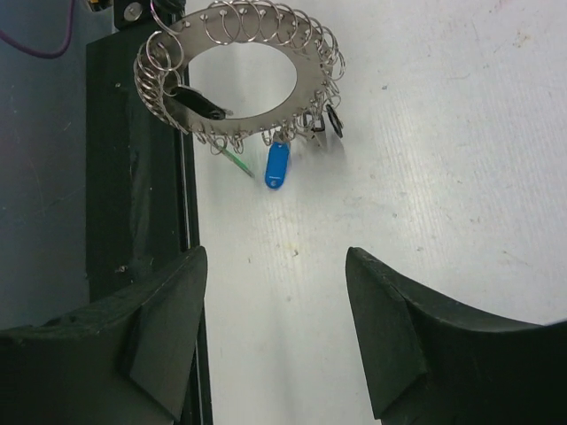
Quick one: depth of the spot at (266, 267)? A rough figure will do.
approximately 36 centimeters

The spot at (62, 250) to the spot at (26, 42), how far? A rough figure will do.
approximately 35 centimeters

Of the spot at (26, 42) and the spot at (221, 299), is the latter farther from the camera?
no

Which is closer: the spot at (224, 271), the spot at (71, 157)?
the spot at (224, 271)

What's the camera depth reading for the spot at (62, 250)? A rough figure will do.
approximately 44 centimeters

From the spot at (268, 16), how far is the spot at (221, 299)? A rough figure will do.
approximately 27 centimeters

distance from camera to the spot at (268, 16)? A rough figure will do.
approximately 20 centimeters

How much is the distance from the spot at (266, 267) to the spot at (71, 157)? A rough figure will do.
approximately 32 centimeters

